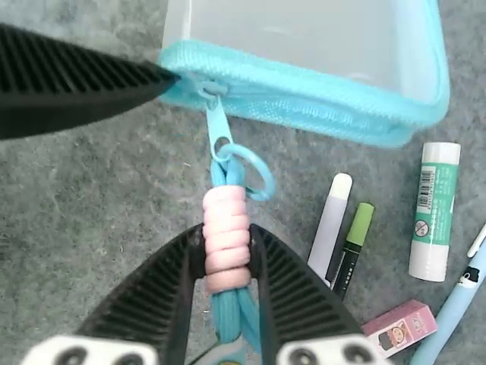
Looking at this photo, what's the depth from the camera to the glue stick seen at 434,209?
201 millimeters
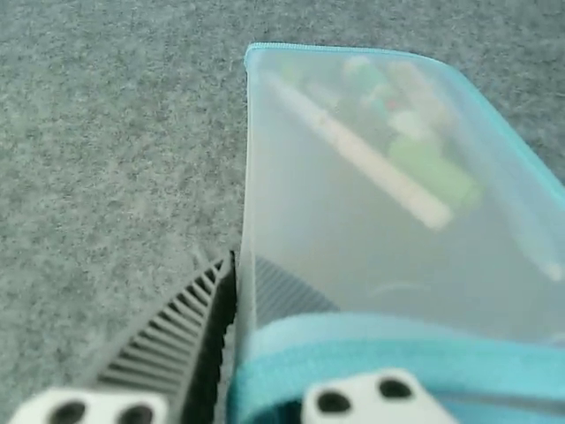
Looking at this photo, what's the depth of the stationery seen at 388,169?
183 millimeters
